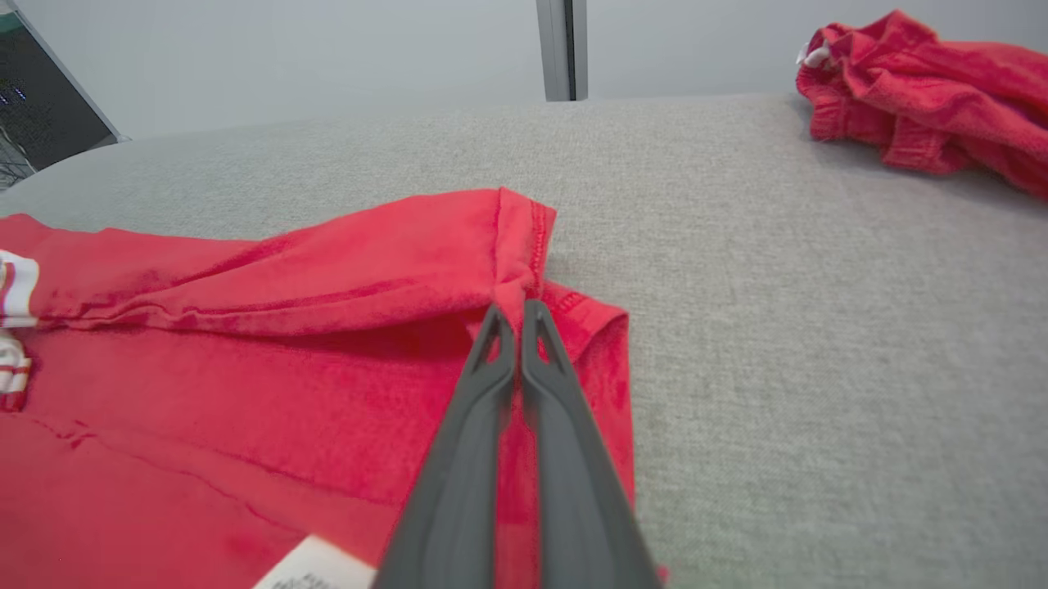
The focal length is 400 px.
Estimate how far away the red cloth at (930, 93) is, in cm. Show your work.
Real size ≈ 5.7 cm
Edges: (915, 169), (941, 41)
Size in the image = sqrt((941 - 915)^2 + (169 - 41)^2) = 131 px
Distance from the camera = focal length * real size / size in the image = 400 * 5.7 / 131 = 17.4 cm
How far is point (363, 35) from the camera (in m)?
0.600
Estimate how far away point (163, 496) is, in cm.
12.2
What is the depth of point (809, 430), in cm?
11.7
